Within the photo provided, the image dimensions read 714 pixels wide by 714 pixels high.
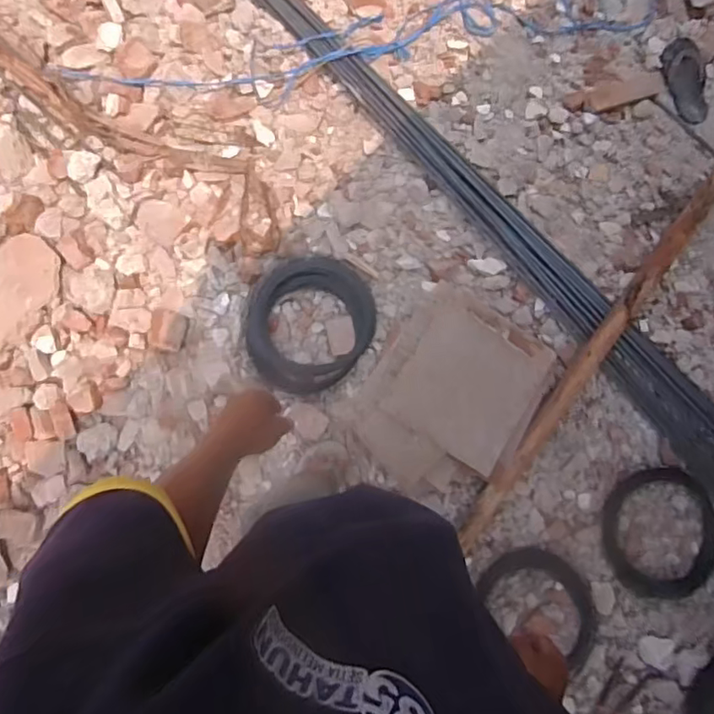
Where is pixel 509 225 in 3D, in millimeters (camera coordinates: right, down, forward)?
(390, -335, 1419)

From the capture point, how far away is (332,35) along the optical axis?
1.476m

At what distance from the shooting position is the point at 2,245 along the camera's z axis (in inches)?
56.66

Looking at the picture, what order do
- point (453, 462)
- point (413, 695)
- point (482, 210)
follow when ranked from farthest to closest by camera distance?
point (482, 210) → point (453, 462) → point (413, 695)

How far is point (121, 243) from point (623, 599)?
152.7cm

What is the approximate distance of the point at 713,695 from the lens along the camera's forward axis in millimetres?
1281

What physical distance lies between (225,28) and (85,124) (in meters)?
0.461

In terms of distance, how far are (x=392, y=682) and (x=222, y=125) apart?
1.531 metres

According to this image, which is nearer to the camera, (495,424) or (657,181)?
(495,424)

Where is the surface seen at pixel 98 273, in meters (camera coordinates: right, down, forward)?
(-0.654, -0.211, 1.432)

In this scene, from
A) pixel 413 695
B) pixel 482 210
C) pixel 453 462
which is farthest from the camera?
pixel 482 210

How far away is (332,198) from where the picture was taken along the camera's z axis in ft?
4.893

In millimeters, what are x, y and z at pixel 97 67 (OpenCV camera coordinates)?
(-712, -797, 1546)

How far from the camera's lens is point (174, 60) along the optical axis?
1534 millimetres

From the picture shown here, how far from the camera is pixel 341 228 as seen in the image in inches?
57.59

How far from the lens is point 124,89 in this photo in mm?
1535

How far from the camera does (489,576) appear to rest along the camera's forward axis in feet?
4.370

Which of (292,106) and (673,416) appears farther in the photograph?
(292,106)

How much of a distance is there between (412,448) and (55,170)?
1.181 m

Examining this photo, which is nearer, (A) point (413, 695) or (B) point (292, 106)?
(A) point (413, 695)

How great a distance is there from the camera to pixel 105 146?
150.1cm

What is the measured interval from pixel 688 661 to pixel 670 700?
9.7 centimetres

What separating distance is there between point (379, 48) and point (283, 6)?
0.293m
